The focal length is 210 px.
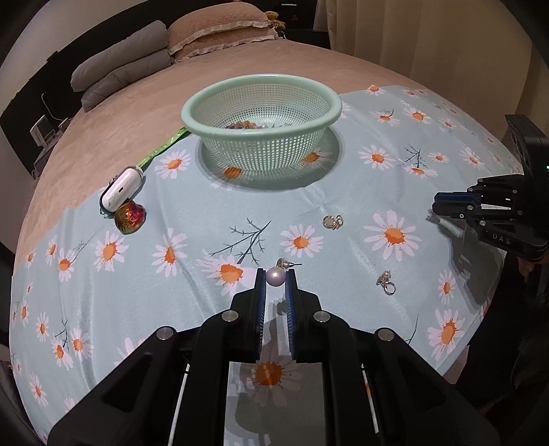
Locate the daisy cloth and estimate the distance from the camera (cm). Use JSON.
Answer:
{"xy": [343, 192], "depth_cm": 24.3}

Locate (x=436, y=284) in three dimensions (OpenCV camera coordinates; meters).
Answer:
(0.173, 0.066, 0.170)

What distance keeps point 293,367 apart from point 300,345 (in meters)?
0.105

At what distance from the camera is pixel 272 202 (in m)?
0.237

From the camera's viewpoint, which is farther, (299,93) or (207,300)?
(299,93)

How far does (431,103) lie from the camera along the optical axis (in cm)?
40.0

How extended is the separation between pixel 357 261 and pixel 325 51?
3.293 ft

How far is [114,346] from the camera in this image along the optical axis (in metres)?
0.144

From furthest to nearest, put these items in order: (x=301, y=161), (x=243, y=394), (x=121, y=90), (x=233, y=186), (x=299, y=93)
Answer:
(x=121, y=90)
(x=299, y=93)
(x=301, y=161)
(x=233, y=186)
(x=243, y=394)

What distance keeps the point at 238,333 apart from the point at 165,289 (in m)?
0.149

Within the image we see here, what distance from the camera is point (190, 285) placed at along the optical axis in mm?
185

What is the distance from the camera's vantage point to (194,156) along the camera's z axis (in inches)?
11.27

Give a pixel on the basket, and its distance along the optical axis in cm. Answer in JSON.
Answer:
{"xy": [261, 118], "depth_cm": 33.9}

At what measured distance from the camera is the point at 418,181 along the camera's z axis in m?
0.251

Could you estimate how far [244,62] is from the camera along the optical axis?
0.611 metres

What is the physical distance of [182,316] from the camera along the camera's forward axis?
16.8 centimetres

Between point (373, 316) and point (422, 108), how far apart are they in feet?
1.596

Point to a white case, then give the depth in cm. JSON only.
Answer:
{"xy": [122, 187], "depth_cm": 24.4}

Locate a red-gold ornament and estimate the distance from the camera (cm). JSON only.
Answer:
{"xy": [130, 216], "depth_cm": 22.4}

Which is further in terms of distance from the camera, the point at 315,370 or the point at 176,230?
the point at 176,230

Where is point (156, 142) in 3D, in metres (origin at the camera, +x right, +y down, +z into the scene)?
(-0.217, -0.150, 0.327)

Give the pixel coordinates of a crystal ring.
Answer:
[386, 282]

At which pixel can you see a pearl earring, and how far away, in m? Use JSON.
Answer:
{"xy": [276, 277], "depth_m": 0.118}
